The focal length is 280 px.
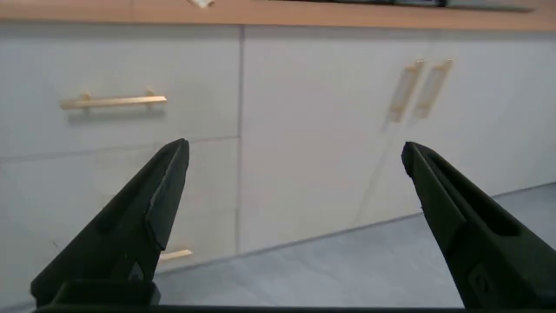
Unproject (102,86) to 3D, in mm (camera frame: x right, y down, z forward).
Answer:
(-293, -116, 473)

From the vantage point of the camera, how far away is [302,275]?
991 mm

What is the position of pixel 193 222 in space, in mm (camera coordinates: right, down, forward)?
(-228, 183, 776)

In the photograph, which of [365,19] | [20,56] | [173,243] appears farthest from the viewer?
[173,243]

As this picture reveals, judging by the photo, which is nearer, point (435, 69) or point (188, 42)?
point (188, 42)

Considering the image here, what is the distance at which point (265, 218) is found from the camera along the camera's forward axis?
891 millimetres

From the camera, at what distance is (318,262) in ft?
3.392

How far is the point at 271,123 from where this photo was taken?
2.177ft

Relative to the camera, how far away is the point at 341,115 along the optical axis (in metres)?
0.721

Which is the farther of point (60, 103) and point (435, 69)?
point (435, 69)

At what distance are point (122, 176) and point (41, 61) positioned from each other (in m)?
0.260

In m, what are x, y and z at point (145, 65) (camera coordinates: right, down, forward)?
(-0.221, -0.152, 0.477)

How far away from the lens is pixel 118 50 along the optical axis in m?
0.447

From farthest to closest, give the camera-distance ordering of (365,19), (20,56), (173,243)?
(173,243) > (365,19) > (20,56)

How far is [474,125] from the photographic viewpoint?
94.4cm

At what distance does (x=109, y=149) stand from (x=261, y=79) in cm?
33.2

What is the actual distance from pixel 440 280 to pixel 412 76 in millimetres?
780

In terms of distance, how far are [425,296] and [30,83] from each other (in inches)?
47.91

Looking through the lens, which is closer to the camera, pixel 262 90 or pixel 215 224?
pixel 262 90

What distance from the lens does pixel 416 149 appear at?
11.5cm

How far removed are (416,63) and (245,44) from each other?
43.2 cm

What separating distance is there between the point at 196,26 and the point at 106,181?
37.4 centimetres

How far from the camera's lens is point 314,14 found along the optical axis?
0.537m
